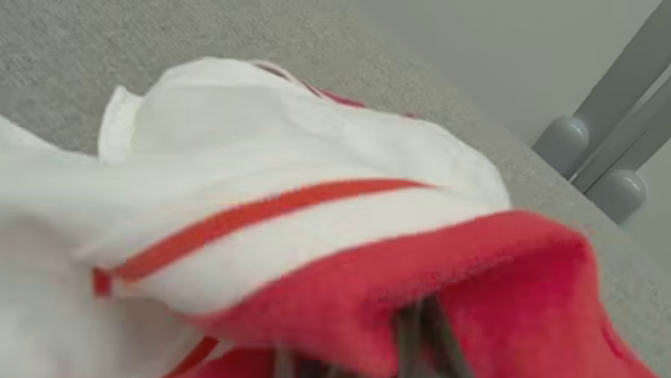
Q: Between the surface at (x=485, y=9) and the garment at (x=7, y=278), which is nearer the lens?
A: The garment at (x=7, y=278).
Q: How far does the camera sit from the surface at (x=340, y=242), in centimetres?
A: ~8.4 cm.
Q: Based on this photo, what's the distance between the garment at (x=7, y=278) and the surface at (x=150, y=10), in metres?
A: ~0.141 m.
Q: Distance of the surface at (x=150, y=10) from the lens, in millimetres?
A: ~231 mm.
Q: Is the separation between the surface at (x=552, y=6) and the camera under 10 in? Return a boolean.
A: False
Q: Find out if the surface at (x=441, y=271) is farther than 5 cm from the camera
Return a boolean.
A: True
